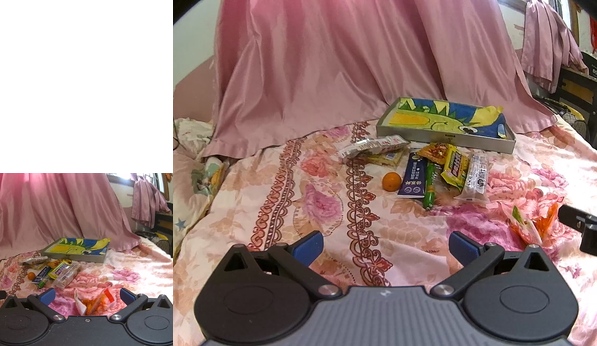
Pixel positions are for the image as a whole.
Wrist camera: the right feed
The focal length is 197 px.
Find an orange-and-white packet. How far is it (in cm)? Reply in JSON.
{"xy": [530, 226], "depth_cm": 22.3}
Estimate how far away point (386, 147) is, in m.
0.393
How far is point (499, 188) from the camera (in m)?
0.323
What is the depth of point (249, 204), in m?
0.302
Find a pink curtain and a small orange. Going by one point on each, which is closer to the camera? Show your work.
Pink curtain: pixel (337, 66), depth ~ 59.0 cm
Small orange: pixel (391, 181), depth ~ 33.5 cm
Depths: 33.5 < 59.0
Answer: small orange
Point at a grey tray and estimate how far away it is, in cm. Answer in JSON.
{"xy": [445, 138], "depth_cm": 43.4}
